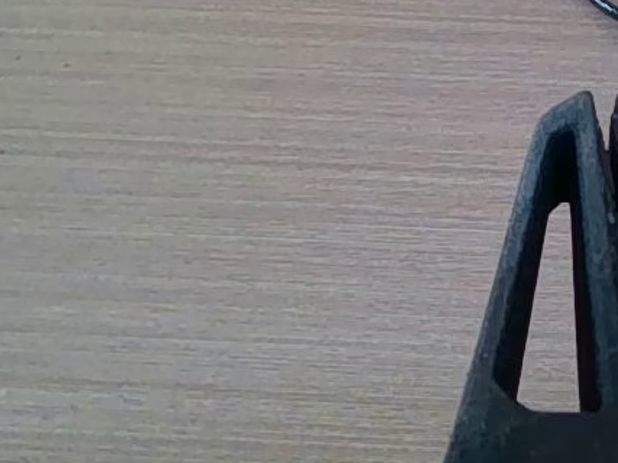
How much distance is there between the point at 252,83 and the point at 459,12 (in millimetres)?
79

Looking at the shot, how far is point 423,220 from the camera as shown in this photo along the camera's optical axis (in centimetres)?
29.9

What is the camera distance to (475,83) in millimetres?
322

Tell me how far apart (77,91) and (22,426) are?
0.378 feet

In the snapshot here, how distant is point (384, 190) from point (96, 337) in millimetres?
96

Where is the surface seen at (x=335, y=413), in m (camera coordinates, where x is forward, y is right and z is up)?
(0.276, 0.009, -0.051)

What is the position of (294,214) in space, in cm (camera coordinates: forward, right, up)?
(30.8, -0.3, 0.6)

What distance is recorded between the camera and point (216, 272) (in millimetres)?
302

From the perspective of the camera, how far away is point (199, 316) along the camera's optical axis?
29.7 cm

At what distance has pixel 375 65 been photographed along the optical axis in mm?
331

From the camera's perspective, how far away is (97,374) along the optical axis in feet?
0.961

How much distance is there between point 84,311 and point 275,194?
6.6cm

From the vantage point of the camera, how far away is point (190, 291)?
30.1 cm

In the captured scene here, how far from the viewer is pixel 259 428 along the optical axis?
27.7 centimetres

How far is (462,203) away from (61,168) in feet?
0.430

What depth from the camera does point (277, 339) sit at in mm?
289

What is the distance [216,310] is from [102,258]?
41 mm

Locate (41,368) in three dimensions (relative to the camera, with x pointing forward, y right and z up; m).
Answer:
(0.297, -0.074, -0.039)
